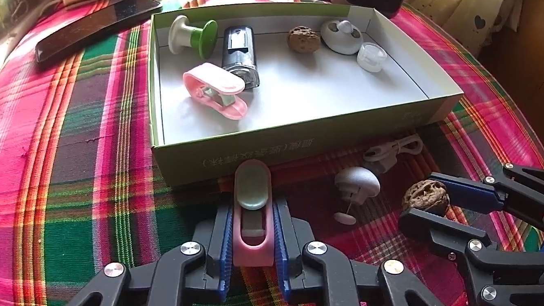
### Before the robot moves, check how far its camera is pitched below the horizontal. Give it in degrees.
55

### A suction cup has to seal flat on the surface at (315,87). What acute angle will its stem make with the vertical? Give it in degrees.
1

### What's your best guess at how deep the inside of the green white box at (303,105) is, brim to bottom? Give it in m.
0.036

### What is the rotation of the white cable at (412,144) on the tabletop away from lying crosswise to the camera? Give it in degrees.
16

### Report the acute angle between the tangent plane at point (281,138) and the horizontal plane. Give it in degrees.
88

